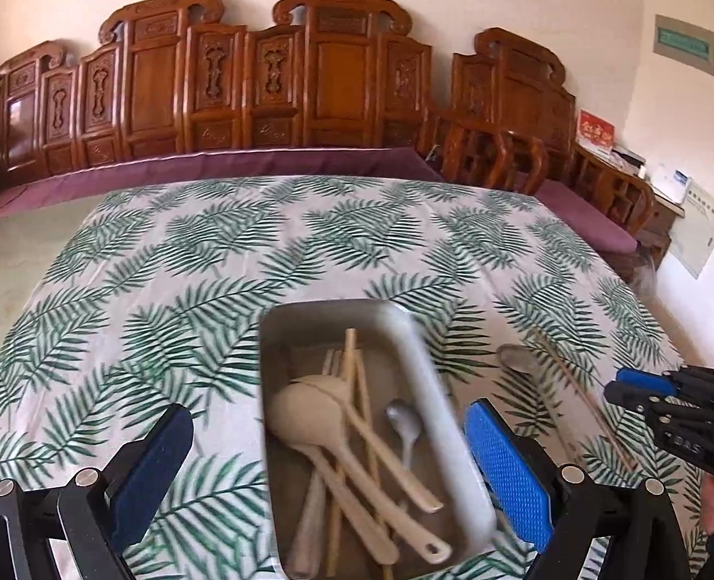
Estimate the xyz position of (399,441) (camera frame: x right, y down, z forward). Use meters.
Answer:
(0.034, 0.115, 0.239)

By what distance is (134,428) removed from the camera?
0.686ft

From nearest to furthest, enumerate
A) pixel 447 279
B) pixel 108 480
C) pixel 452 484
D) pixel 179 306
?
1. pixel 108 480
2. pixel 452 484
3. pixel 179 306
4. pixel 447 279

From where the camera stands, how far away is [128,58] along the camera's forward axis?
2.771 ft

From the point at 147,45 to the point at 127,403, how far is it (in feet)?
4.37

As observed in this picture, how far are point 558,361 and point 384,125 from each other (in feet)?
3.68

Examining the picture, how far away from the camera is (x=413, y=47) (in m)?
1.06

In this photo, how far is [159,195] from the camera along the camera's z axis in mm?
519

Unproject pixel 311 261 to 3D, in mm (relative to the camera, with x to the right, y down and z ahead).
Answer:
(-55, -35, 408)

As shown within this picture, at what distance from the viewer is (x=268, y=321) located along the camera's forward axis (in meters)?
0.25

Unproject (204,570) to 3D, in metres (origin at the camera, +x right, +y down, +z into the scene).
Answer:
(-0.092, 0.175, 0.142)

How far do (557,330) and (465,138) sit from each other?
2.482 ft

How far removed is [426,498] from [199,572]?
0.15m

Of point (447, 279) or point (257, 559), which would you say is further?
point (447, 279)

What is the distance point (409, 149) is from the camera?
1222mm

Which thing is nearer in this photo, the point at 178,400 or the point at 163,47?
the point at 178,400

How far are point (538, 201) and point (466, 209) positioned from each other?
286 millimetres

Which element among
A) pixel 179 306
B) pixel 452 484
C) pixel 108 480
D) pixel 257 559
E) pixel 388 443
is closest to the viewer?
pixel 108 480

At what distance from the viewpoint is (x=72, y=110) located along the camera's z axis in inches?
33.79

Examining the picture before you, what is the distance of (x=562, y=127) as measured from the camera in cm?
129.5

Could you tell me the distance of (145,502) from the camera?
65 mm

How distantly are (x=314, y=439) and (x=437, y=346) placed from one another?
162 mm
